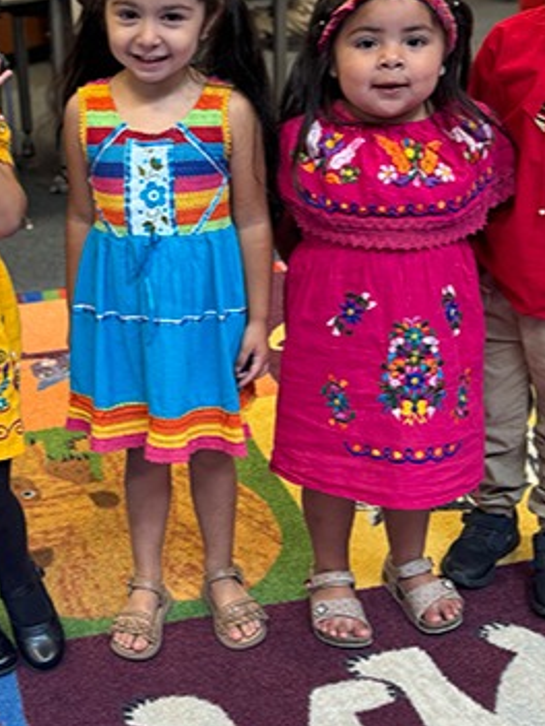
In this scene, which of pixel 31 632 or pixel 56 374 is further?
pixel 56 374

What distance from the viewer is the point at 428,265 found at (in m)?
1.27

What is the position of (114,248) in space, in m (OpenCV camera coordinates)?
(-0.18, -0.13, 1.27)

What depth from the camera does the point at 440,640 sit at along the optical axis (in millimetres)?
1462

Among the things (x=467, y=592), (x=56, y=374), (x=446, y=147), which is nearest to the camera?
(x=446, y=147)

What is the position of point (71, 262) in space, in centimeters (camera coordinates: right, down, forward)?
(-24, -12, 135)

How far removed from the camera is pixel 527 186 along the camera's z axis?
4.31ft

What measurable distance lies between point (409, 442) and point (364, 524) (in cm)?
42

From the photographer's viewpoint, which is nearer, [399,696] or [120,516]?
[399,696]

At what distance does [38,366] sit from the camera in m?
2.25

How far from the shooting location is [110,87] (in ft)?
4.17

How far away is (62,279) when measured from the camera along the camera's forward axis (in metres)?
2.74

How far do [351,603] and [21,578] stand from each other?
417mm

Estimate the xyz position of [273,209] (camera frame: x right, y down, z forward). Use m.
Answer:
(0.00, -0.18, 1.34)

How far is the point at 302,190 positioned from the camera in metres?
1.27

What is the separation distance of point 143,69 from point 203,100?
3.3 inches

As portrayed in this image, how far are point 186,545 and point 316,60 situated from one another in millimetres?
752

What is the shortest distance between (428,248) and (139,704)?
0.63m

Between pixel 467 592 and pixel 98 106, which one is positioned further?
pixel 467 592

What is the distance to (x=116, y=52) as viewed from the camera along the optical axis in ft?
3.96

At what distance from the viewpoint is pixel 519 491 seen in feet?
5.22

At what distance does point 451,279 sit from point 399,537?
0.38 metres

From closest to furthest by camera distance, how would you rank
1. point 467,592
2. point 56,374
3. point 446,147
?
1. point 446,147
2. point 467,592
3. point 56,374
